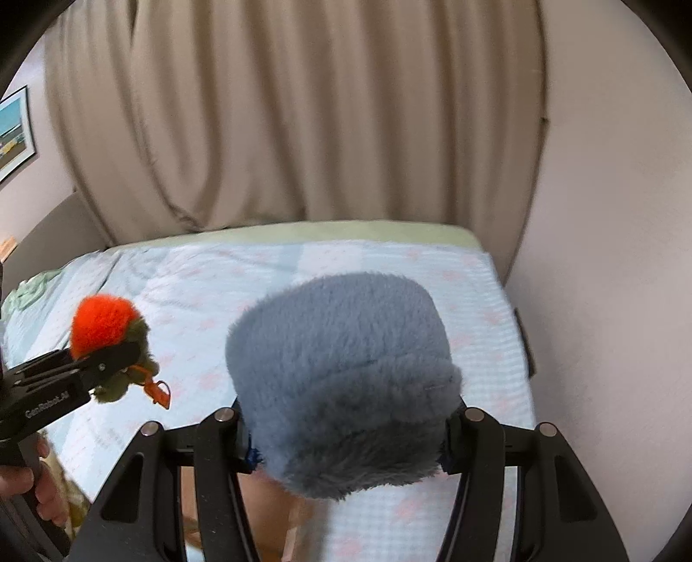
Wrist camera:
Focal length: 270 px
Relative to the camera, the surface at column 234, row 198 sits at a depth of 88.9 centimeters.
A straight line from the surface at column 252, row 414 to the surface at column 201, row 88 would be 94.8 centimeters long.
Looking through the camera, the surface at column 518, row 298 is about 75.9 centimeters away.
